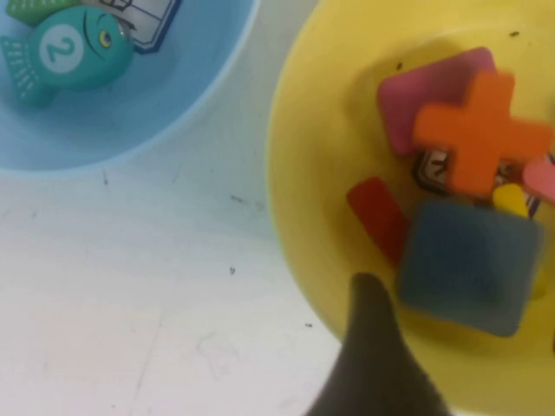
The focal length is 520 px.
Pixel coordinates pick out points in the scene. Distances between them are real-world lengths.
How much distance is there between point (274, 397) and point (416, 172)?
0.296 ft

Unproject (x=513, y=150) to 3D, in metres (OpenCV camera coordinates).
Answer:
(0.066, -0.017, 0.143)

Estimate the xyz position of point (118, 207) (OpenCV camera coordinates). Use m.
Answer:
(-0.055, -0.002, 0.191)

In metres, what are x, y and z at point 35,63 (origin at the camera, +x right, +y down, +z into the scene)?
(-0.080, -0.051, 0.180)

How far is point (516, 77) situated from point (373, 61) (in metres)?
0.044

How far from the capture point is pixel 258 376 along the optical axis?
7.22 inches

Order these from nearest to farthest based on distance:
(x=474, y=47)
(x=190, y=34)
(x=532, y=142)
1. (x=532, y=142)
2. (x=474, y=47)
3. (x=190, y=34)

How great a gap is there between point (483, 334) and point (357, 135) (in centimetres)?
7.1

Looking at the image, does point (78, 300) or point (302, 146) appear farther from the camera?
point (78, 300)

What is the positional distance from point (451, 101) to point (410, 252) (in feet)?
0.154

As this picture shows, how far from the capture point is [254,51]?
181 mm

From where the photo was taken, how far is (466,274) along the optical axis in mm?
146

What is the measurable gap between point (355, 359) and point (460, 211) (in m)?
0.082

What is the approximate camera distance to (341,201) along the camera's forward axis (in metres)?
0.170

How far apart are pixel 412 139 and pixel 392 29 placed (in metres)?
0.034

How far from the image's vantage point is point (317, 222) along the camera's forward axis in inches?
6.38

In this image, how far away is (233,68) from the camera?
0.599 feet

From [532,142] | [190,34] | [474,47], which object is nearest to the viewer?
[532,142]

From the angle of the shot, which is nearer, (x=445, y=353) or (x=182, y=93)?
(x=445, y=353)

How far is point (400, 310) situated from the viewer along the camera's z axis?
0.155 m

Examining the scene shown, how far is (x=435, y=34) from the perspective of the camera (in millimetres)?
164

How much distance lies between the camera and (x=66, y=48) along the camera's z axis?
17.7 centimetres

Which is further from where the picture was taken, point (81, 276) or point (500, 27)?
point (81, 276)
